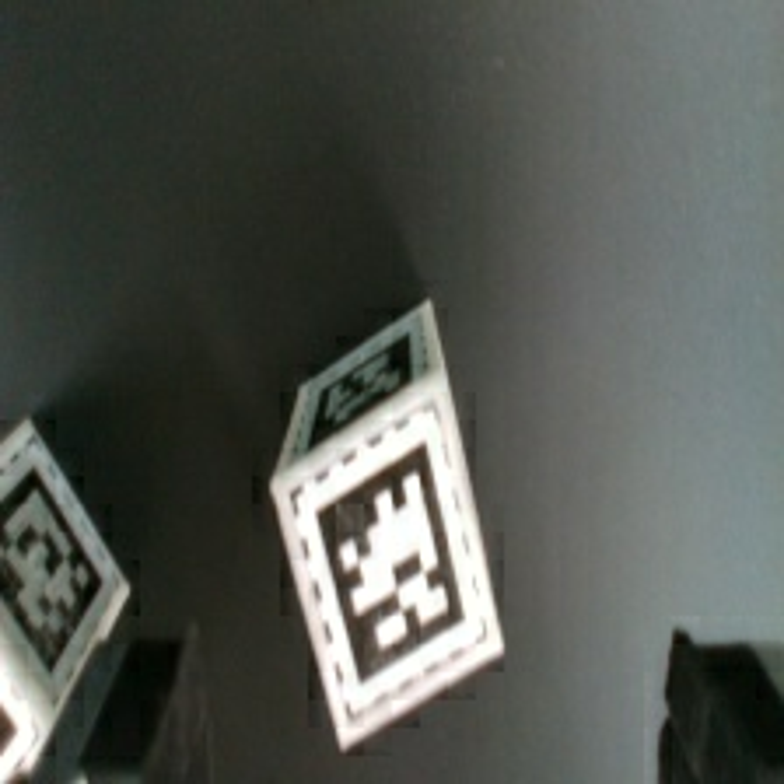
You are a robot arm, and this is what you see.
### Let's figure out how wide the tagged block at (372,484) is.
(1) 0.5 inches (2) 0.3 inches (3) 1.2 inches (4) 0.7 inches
3

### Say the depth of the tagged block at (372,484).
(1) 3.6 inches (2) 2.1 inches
1

